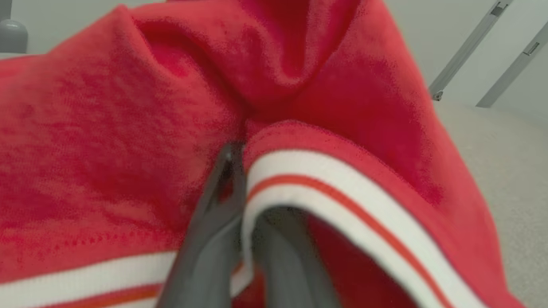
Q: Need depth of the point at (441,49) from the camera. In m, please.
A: Around 1.070 m.
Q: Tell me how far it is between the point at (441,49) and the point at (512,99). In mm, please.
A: Around 222 mm.
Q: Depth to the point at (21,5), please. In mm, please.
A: Around 477 mm.
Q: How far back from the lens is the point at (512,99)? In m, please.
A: Around 1.034 m.
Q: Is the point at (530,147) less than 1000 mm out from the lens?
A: Yes.
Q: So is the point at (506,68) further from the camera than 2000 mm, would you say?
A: No.
